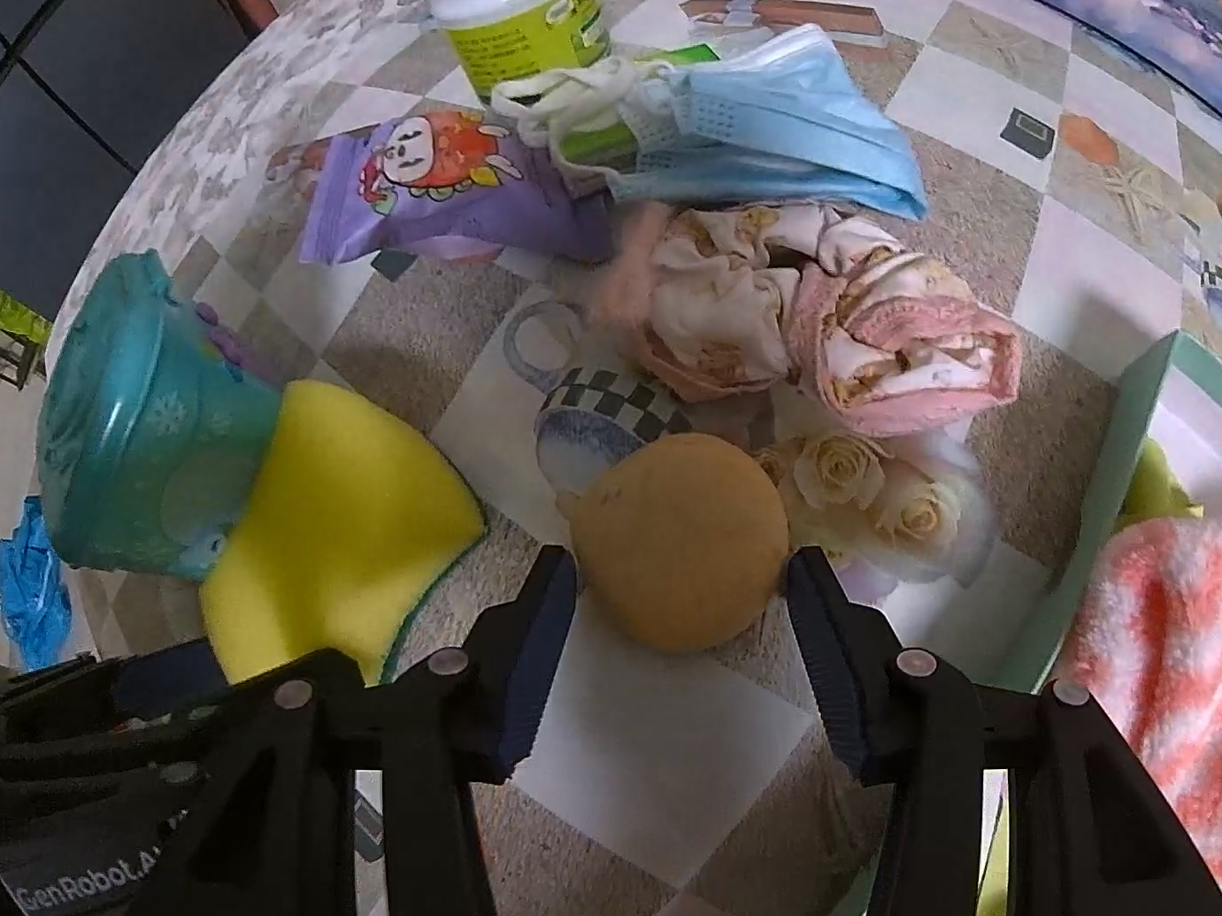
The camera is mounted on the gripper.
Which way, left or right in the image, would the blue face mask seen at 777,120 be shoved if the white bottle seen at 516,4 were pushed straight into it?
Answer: right
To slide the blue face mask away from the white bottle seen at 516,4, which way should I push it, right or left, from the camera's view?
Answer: right
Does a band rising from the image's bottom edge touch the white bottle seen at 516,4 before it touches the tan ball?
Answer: no
